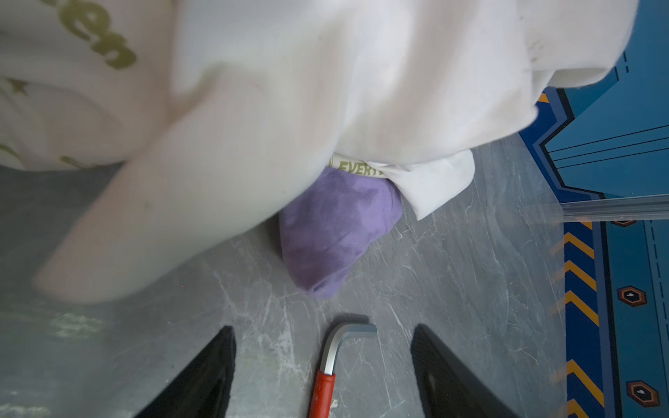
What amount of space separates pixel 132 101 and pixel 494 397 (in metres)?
0.128

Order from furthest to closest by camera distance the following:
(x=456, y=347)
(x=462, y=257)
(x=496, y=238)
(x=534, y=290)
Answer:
1. (x=534, y=290)
2. (x=496, y=238)
3. (x=462, y=257)
4. (x=456, y=347)

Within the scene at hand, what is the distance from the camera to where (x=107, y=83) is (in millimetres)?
68

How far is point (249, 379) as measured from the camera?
0.491 feet

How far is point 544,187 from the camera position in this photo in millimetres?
588

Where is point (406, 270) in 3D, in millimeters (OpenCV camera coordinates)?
(83, 65, 249)

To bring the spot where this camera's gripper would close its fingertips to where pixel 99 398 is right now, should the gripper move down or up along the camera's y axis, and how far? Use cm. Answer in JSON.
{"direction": "down", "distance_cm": 3.5}

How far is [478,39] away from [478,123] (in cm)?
2.8

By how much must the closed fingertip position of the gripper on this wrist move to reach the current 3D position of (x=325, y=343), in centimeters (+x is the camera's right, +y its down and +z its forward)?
(-0.1, 5.1, 9.0)

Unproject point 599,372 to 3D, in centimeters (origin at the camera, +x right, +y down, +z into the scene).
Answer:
(65.0, 37.5, 56.1)

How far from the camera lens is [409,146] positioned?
0.326 feet

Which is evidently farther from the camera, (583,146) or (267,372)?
(583,146)

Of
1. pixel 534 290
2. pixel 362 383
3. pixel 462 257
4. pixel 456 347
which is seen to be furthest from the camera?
pixel 534 290

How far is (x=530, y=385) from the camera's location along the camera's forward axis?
1.383 ft

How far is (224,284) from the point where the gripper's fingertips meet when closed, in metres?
0.082

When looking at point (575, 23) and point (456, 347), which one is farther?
point (456, 347)

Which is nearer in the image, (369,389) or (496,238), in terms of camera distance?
(369,389)

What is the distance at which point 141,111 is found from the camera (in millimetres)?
71

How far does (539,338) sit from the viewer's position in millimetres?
468

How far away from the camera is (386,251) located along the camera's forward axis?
0.234 metres

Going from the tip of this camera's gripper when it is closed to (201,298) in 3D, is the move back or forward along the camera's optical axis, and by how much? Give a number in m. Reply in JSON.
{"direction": "forward", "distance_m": 0.044}

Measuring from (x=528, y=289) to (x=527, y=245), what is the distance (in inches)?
3.24

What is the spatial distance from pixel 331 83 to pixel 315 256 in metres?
0.094

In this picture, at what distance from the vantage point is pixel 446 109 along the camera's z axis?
3.60 inches

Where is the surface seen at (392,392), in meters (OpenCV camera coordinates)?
(0.062, 0.166, 0.222)

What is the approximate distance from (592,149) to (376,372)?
0.708 meters
